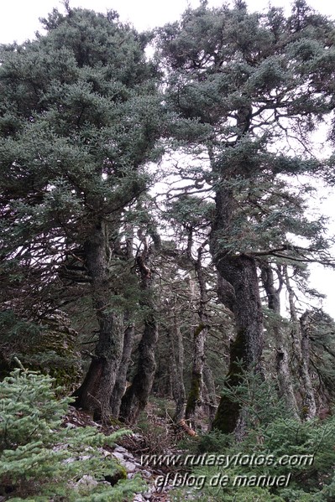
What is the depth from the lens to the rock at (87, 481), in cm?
240.8
